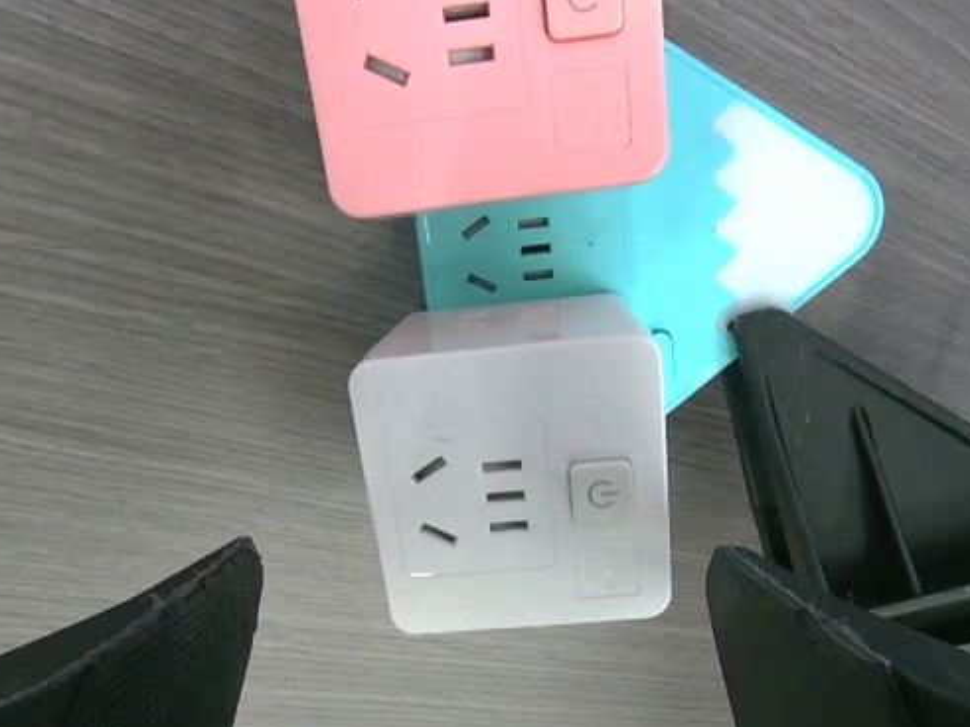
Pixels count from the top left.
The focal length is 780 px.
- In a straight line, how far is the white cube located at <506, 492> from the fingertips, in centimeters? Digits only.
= 1.5
